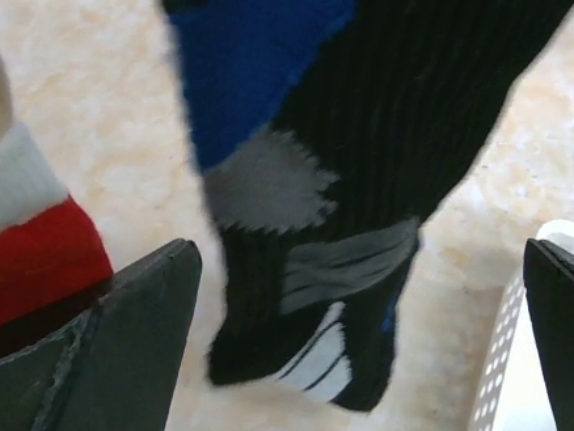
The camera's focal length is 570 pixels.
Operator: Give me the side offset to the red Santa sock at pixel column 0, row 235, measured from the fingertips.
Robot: Should be 0.060 metres to the left.
